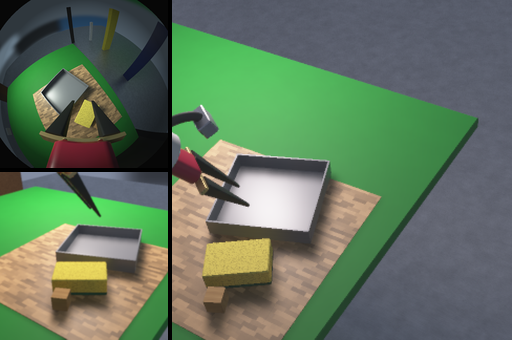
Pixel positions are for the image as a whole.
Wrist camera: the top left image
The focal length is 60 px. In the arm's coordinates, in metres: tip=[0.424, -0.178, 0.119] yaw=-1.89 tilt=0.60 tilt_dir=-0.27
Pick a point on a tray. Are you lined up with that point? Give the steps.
Tray: at (63, 90)
Going straight down, the gripper lands at: (83, 104)
Error right in the picture ≈ -0.110 m
Error up in the picture ≈ 0.073 m
Picture right, in the arm's axes = (cos(yaw), sin(yaw)) = (cos(-1.89), sin(-1.89)) = (-0.314, -0.949)
Picture up, in the arm's axes = (-sin(yaw), cos(yaw)) = (0.949, -0.314)
Move = error right × picture right + error up × picture up = -0.110 × (-0.314, -0.949) + 0.073 × (0.949, -0.314) = (0.104, 0.081) m
New position = tip + move = (0.424, -0.178) + (0.104, 0.081) = (0.528, -0.097) m
Distance to move = √(0.104² + 0.081²) = 0.132 m
Lined up (within 0.02 m)? 0.132 ≥ 0.02, so no
